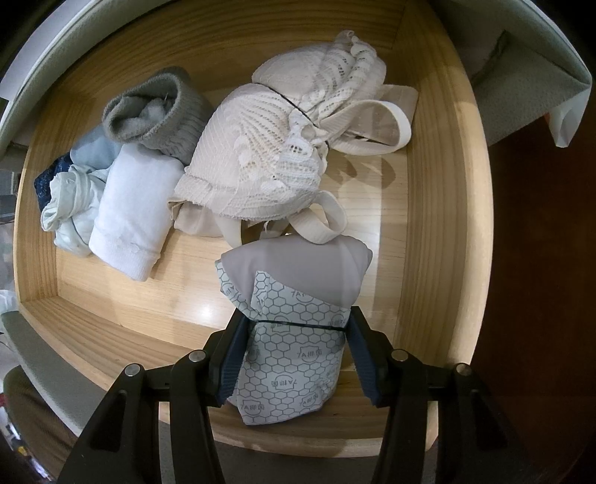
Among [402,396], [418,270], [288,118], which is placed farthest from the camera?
[418,270]

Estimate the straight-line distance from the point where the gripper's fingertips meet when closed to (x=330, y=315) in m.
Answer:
0.031

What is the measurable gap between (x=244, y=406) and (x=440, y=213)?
5.39 inches

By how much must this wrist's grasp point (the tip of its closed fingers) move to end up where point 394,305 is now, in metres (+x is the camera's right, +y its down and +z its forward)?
(0.066, 0.001, 0.017)

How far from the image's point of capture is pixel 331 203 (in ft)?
0.343

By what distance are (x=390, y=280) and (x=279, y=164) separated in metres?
0.106

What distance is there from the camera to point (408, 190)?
142mm

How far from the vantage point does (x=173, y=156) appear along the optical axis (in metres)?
0.113

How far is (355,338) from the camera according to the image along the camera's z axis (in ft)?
0.313

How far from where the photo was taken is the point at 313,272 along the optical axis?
105 mm

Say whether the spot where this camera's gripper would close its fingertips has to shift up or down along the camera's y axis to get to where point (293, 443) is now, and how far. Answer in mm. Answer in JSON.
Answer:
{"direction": "down", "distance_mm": 53}

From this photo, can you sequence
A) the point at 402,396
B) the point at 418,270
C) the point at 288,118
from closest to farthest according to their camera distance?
the point at 402,396 → the point at 288,118 → the point at 418,270

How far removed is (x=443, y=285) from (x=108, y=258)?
20.0 centimetres

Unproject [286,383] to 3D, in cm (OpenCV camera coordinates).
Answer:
(-0.5, 6.2, 9.5)

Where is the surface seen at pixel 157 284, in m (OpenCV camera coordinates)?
(-0.114, 0.027, 0.160)

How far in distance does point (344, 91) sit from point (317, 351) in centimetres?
12.3

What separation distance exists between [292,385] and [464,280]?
0.090 meters

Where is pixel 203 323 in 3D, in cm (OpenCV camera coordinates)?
(-7.2, 5.5, 15.8)

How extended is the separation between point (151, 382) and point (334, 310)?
0.277ft

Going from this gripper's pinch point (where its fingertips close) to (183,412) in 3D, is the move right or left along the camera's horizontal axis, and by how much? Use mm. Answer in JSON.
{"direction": "left", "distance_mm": 33}

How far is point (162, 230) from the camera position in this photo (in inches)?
5.01

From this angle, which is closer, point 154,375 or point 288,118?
point 154,375

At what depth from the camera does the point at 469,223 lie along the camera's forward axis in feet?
0.243

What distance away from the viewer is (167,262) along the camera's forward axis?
159 millimetres

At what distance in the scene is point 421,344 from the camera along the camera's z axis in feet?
0.339

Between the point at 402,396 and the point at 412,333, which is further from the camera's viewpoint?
the point at 412,333
